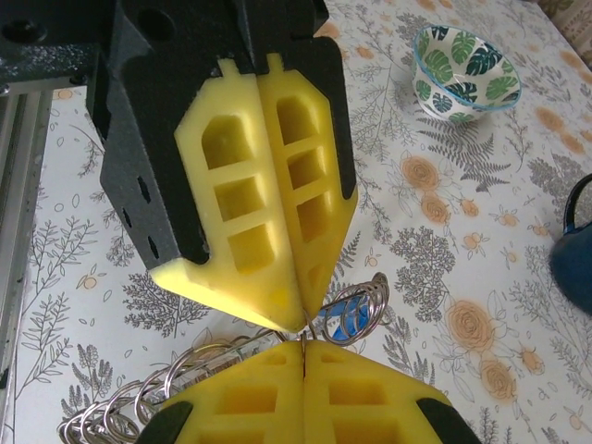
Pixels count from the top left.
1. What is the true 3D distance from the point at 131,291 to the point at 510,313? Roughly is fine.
0.29 m
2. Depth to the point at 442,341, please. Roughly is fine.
0.27 m
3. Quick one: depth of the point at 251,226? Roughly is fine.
0.08 m
